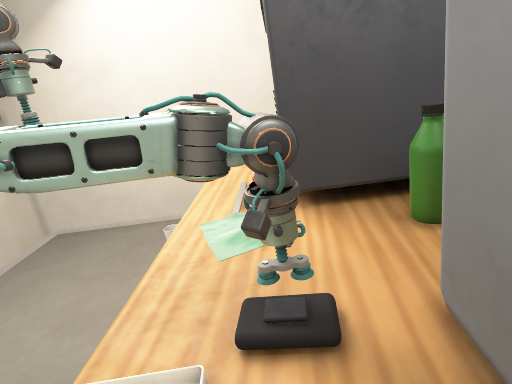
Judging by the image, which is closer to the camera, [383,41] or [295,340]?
[295,340]

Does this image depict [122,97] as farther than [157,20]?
Yes

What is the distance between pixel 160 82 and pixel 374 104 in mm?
2213

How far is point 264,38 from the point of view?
247.7 cm

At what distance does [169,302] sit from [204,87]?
2.298m

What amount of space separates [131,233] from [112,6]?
5.840 feet

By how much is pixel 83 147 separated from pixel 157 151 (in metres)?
0.070

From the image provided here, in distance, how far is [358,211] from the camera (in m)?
0.799

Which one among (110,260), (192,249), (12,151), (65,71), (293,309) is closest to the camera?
(12,151)

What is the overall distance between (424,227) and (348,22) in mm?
482

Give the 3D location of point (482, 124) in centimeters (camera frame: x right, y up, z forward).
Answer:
(20.2, 6.0, 29.5)

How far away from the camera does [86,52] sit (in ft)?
8.440

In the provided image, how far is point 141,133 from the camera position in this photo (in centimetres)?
33.3

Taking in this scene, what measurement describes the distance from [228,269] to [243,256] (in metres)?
0.051

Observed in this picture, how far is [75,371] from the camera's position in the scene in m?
1.431

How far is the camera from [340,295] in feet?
1.690

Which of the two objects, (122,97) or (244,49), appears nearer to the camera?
(244,49)

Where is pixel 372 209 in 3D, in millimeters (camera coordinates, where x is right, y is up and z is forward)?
(281, -42, 797)

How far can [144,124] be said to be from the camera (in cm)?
33.2

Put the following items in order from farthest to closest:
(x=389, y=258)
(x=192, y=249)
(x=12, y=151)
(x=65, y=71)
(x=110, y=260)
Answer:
(x=65, y=71)
(x=110, y=260)
(x=192, y=249)
(x=389, y=258)
(x=12, y=151)

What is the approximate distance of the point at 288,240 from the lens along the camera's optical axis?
418mm

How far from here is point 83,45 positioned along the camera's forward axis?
8.390 feet

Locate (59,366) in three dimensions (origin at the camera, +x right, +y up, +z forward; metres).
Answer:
(-0.878, -0.780, 1.475)
